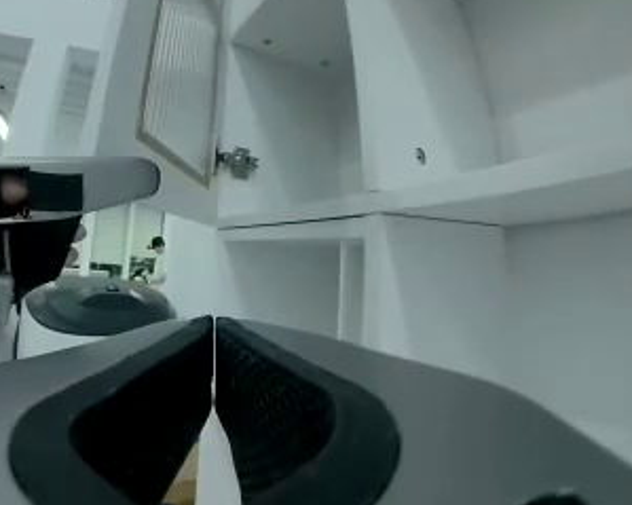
**Estimate depth: the surface at (421,102). Report lengths in centimeters. Format: JSON**
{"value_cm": 27.2}

**Which one is closer to the lens, the surface at (495,28) or the surface at (381,366), in this image? Format: JSON**
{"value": "surface at (381,366)"}

**Which has more distance from the camera: the surface at (263,381) or the surface at (56,30)? Format: JSON**
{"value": "surface at (56,30)"}

**Okay, how far behind the surface at (343,366) does the surface at (311,123) sit (centimeters)? Format: JSON**
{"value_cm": 46.8}

**Measure how far the surface at (495,28) and the surface at (381,366) are from each other. Report lengths in centimeters. Format: JSON**
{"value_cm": 46.6}

